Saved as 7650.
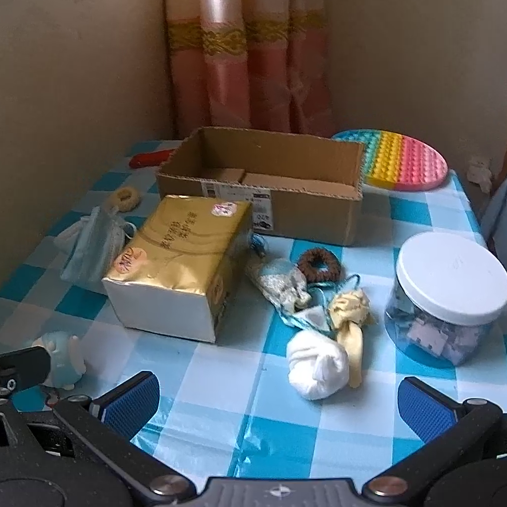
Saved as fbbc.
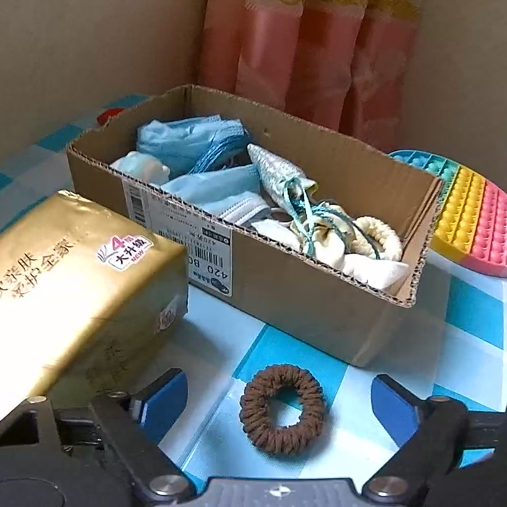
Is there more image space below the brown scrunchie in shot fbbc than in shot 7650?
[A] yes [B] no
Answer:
B
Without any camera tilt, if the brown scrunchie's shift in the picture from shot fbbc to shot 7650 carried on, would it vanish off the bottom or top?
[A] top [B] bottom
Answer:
A
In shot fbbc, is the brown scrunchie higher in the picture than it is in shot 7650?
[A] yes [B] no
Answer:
B
